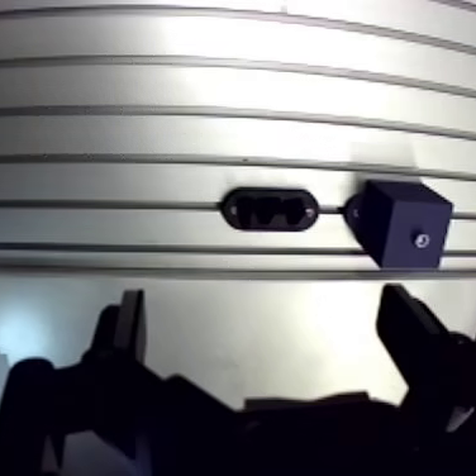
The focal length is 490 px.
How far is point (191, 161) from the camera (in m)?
0.494
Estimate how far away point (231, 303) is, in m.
0.547
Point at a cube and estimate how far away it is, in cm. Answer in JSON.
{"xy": [408, 225], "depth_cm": 44.9}
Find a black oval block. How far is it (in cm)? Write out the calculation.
Pixel: (269, 209)
Edges: (219, 208), (319, 210)
Apparent size = √((319 − 219)² + (210 − 208)²) = 100 px
Physical size ≈ 10.8 cm
Depth = focal length × physical size ÷ apparent size = 490 × 10.8 ÷ 100 = 52.9 cm
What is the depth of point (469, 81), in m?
0.456
